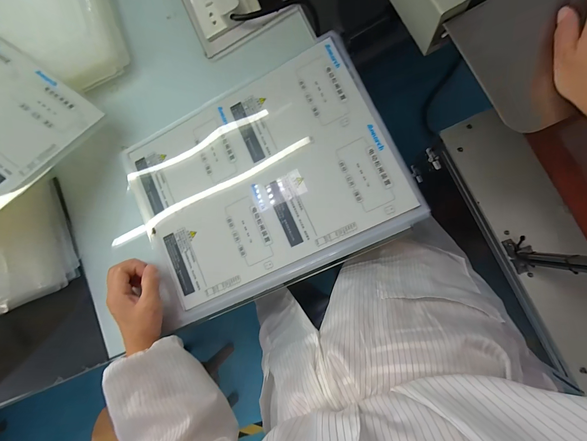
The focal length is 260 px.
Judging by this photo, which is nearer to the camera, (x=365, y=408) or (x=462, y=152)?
(x=365, y=408)

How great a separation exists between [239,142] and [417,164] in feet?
2.317

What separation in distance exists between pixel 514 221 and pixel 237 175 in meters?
0.613

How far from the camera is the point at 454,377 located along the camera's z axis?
182mm

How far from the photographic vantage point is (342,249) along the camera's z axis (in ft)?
1.152

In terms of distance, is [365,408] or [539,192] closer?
[365,408]

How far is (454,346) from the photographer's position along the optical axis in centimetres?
24.1

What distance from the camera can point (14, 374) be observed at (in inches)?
22.90

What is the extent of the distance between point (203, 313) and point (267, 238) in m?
0.154

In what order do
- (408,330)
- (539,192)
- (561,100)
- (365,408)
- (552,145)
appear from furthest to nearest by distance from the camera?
(539,192) → (552,145) → (561,100) → (408,330) → (365,408)

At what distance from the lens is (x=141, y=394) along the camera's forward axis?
329 millimetres

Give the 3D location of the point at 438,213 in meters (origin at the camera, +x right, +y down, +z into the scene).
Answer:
(0.474, -0.023, 0.839)

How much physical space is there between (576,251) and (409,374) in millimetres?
525

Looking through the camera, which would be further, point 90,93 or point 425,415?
point 90,93

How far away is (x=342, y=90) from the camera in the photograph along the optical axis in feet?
1.192

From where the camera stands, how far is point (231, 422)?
1.199 ft

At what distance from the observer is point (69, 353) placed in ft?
2.210

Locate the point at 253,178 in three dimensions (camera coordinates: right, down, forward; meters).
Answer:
(-0.059, -0.062, 0.379)

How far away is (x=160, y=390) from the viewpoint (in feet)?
1.092

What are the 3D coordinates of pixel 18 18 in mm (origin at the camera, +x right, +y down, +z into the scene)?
(-473, -346, 443)

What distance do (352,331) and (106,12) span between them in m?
0.622

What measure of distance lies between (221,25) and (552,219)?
735 mm

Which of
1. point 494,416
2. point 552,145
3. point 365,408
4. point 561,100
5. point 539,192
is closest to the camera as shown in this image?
point 494,416
